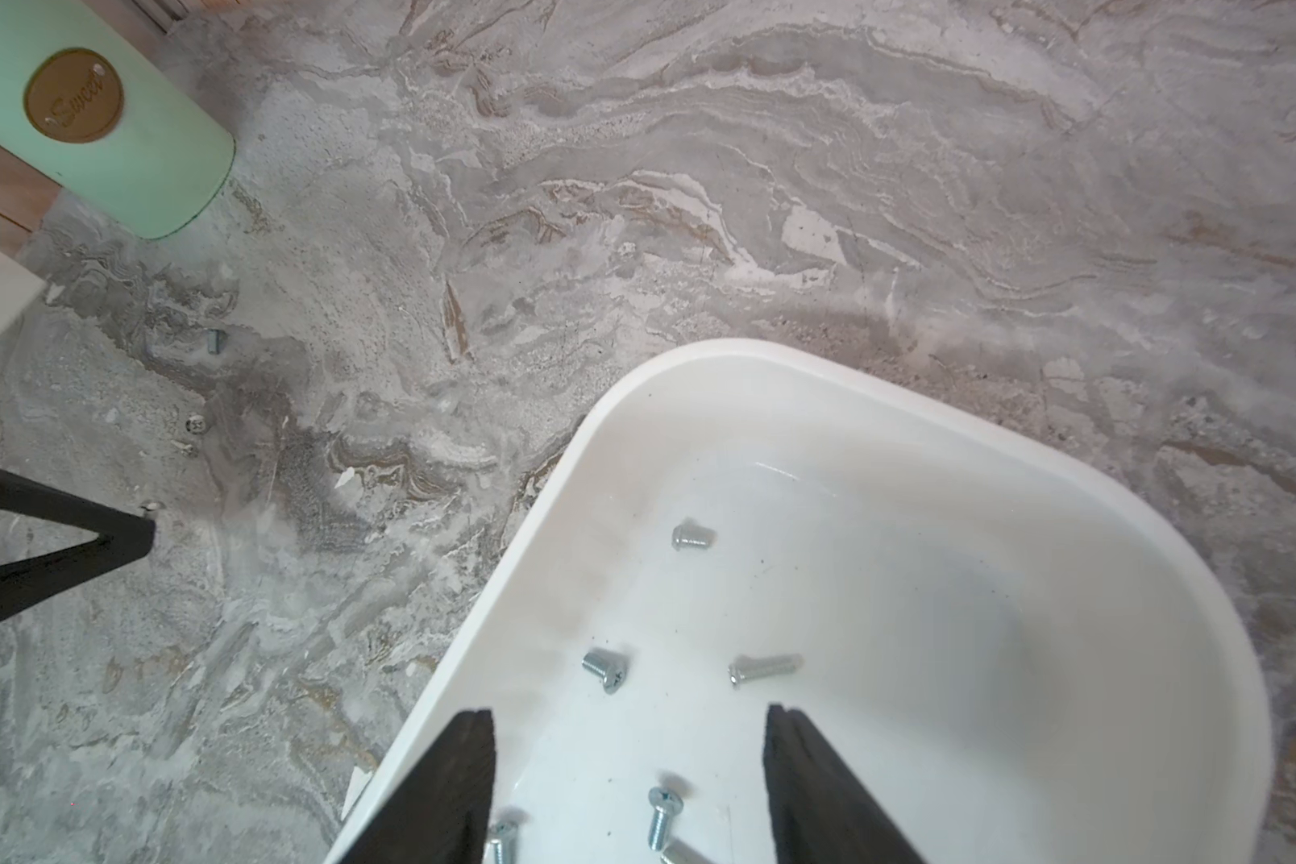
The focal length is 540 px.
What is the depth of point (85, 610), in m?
0.311
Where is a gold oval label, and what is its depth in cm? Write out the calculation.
Location: (76, 85)
Edge pixels: (51, 137), (100, 56)
Span in the image = √((100 - 51)² + (137 - 56)²) = 95 px
True span ≈ 5.9 cm
Distance from the camera = focal length · true span / span in the image = 540 · 5.9 / 95 = 33.5 cm
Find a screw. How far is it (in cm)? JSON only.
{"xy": [666, 803], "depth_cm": 18.5}
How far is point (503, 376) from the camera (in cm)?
27.8
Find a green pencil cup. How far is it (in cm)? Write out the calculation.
Location: (6, 51)
Edge pixels: (14, 153), (101, 20)
Span in the image = √((101 - 14)² + (153 - 20)²) = 159 px
True span ≈ 10.1 cm
Distance from the camera = focal length · true span / span in the image = 540 · 10.1 / 159 = 34.3 cm
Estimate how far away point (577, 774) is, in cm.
19.8
